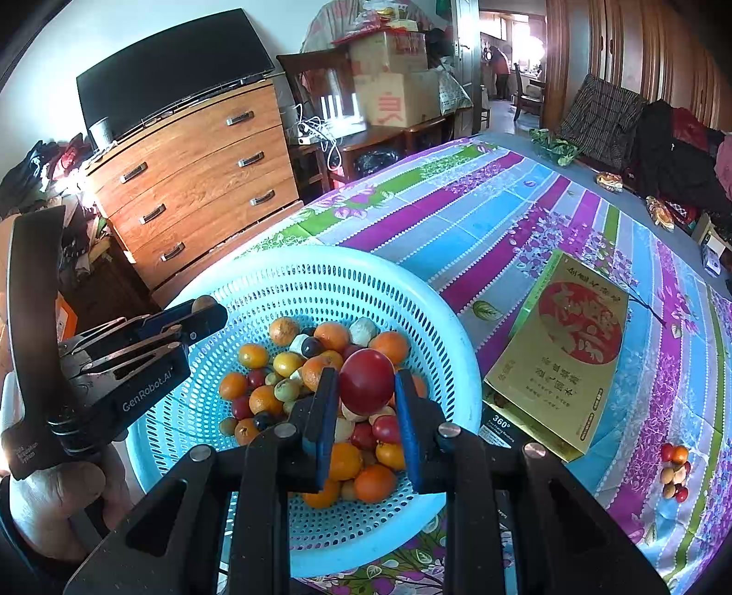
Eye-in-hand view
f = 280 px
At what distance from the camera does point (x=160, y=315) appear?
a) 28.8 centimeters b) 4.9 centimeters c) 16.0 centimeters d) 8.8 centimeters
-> c)
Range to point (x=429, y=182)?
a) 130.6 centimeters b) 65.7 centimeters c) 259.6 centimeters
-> b)
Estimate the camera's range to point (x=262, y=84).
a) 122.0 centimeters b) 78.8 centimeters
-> b)
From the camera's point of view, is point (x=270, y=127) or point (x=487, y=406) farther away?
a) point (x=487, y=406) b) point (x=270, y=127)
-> b)
